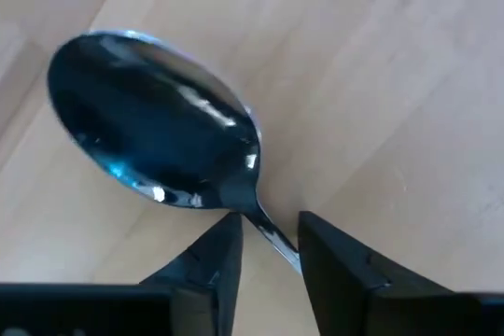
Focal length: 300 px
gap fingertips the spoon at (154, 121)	0.05 m
